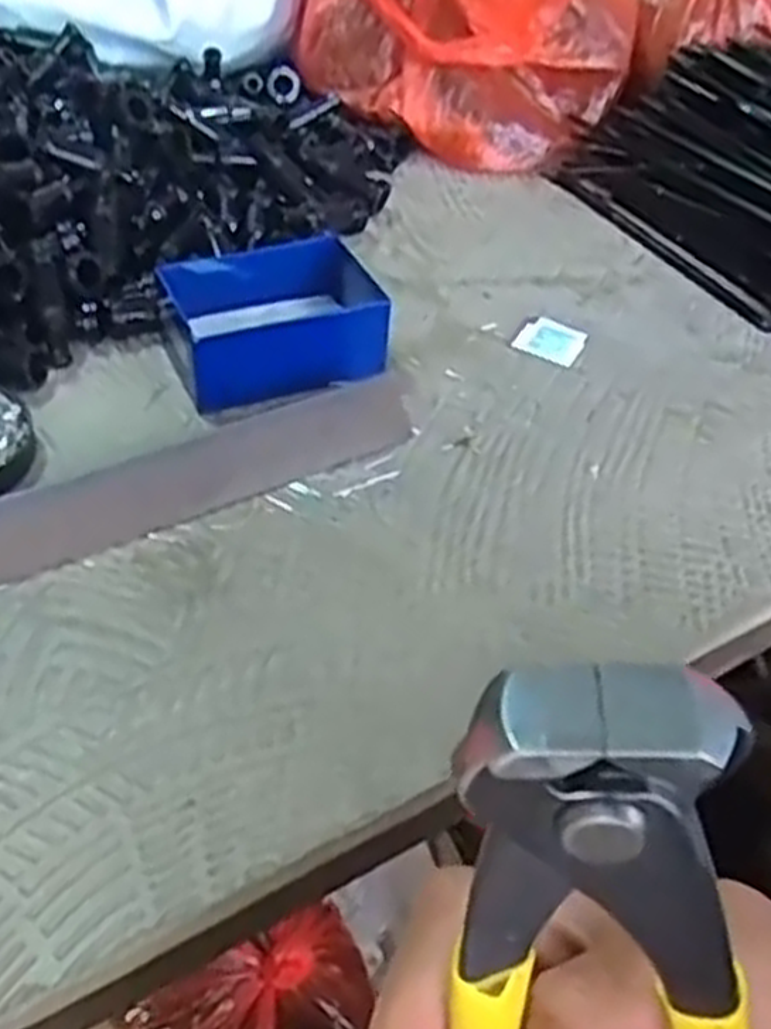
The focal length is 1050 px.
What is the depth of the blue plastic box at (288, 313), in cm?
56.8
